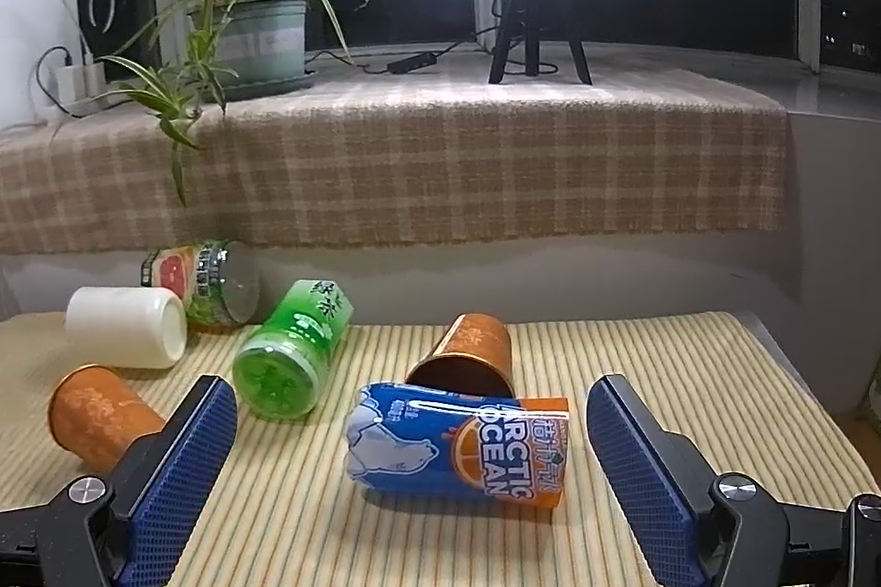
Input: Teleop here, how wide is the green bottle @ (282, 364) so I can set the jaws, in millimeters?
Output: 56 millimeters
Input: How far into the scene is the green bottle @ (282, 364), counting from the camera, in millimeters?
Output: 339 millimeters
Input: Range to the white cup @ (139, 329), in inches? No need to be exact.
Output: 15 inches
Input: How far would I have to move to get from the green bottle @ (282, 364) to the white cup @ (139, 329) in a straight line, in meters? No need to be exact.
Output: 0.15 meters
